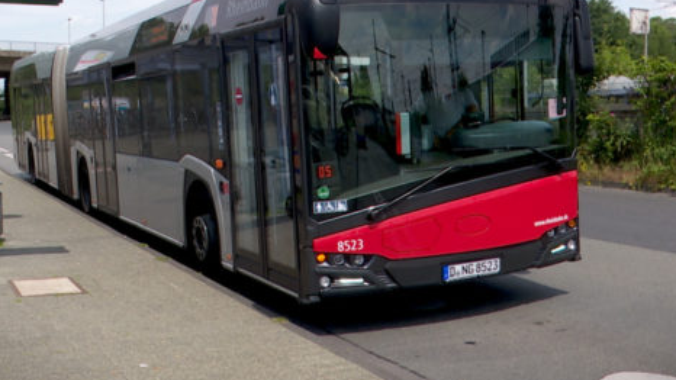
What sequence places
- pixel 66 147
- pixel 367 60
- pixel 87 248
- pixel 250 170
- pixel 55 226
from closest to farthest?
pixel 367 60, pixel 250 170, pixel 87 248, pixel 55 226, pixel 66 147

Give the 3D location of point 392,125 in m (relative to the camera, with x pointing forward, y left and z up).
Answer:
(6.80, -0.41, 0.50)

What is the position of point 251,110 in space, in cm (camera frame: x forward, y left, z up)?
(780, 76, 70)

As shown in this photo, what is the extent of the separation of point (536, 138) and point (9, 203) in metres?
12.7

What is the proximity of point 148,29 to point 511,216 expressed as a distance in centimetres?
576

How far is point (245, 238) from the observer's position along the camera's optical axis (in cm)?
825

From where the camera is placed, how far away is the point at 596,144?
1945 cm

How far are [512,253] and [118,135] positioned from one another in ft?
23.3

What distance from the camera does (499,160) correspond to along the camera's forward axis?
23.6 feet

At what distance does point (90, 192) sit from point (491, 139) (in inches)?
381

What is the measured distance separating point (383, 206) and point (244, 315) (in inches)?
71.2

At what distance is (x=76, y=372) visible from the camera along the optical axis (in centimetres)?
599

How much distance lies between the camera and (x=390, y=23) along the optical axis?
22.6 ft

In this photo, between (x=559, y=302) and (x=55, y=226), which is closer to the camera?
(x=559, y=302)

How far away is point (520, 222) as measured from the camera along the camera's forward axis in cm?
736

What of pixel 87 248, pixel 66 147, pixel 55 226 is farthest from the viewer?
pixel 66 147

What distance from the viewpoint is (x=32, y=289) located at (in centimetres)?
884

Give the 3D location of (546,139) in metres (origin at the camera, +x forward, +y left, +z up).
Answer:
(7.50, -1.74, 0.42)

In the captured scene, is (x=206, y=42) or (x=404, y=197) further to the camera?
(x=206, y=42)

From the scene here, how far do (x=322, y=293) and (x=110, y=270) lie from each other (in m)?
3.96

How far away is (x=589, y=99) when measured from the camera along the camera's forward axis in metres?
19.7

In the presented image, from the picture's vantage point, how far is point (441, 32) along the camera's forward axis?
23.1ft

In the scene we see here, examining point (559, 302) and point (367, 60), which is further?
point (559, 302)
